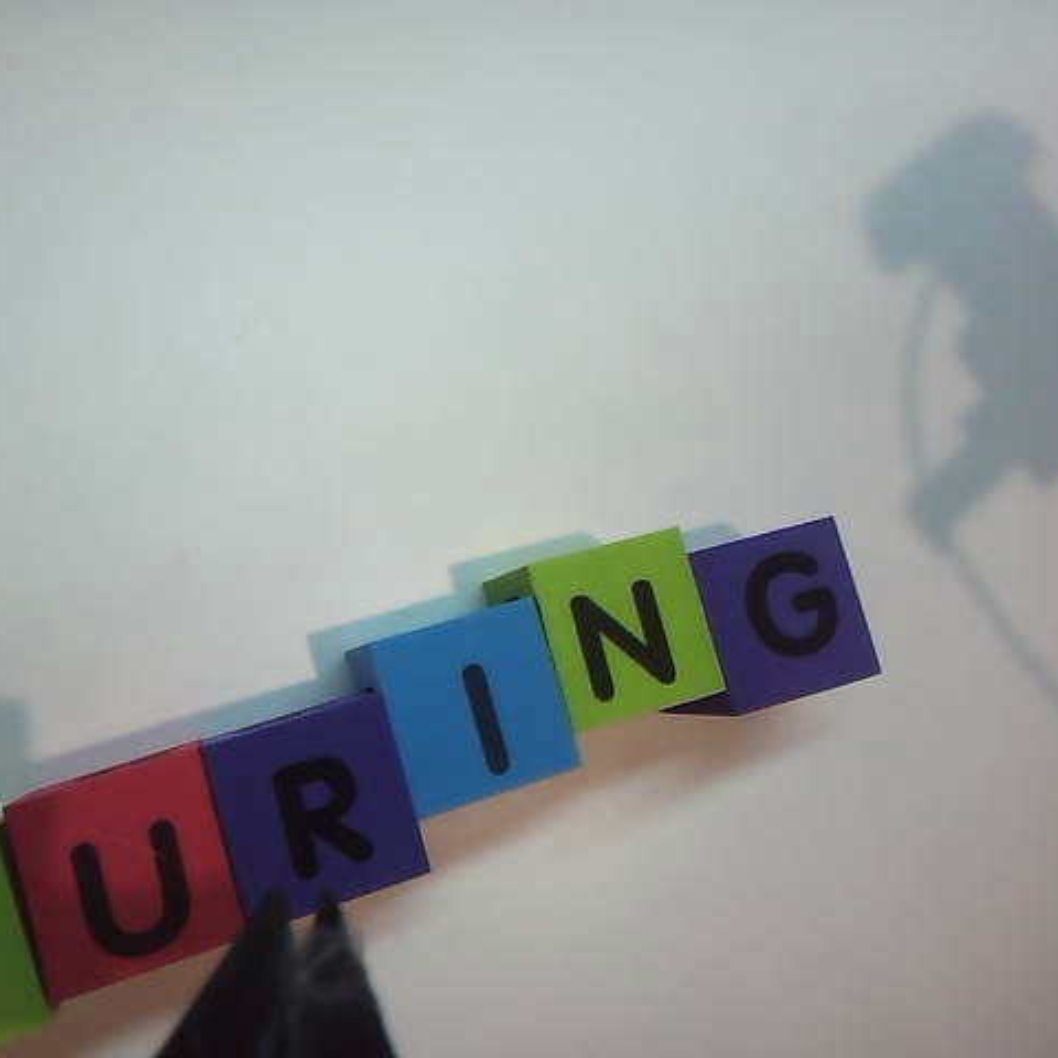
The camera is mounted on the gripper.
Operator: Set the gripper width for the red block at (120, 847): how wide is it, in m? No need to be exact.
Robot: 0.05 m.
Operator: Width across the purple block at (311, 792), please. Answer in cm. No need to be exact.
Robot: 5 cm.
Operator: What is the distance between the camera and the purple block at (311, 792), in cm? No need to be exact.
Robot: 27 cm.
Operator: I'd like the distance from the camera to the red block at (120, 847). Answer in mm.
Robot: 258 mm.
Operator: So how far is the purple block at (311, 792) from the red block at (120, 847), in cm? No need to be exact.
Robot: 5 cm.
